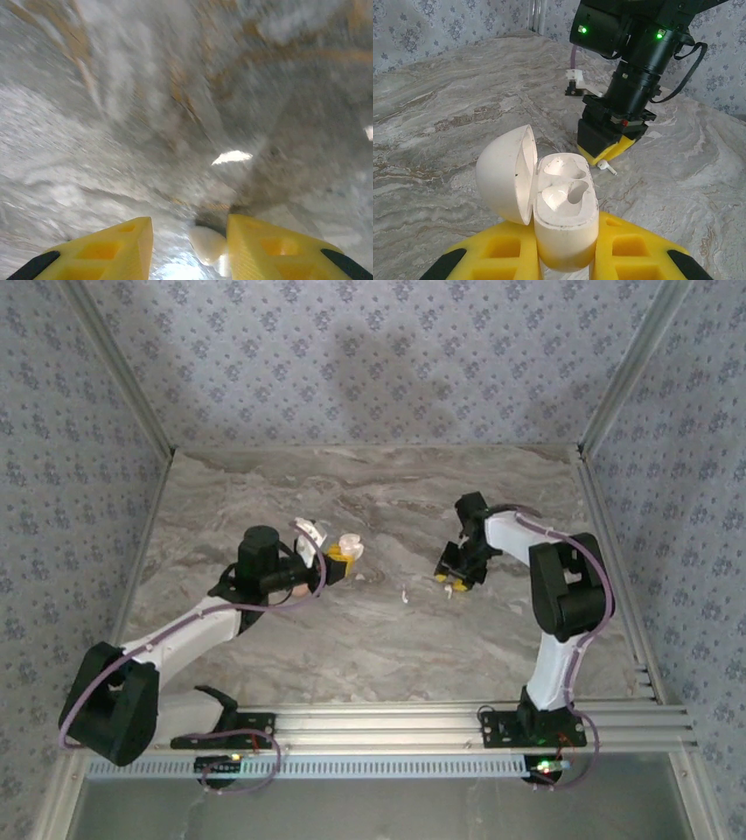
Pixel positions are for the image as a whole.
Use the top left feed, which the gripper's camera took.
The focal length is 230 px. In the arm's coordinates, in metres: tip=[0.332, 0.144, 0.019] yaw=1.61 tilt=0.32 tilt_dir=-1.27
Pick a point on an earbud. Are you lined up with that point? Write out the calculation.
Earbud: at (207, 244)
Where the gripper would land: (194, 214)
Offset right in the picture ≈ 0.008 m
Offset up in the picture ≈ -0.008 m
Picture right, in the arm's axes = (cos(yaw), sin(yaw)) = (cos(1.61), sin(1.61)) = (-0.039, 0.999)
Picture up, in the arm's axes = (-sin(yaw), cos(yaw)) = (-0.999, -0.039)
Move = offset right · picture right + offset up · picture up = 0.008 · (-0.039, 0.999) + (-0.008) · (-0.999, -0.039) = (0.008, 0.008) m
Goal = tip + move = (0.332, 0.144) + (0.008, 0.008) = (0.340, 0.152) m
Distance to move = √(0.008² + 0.008²) = 0.011 m
Lined up (within 0.02 m)? 0.011 < 0.02, so yes
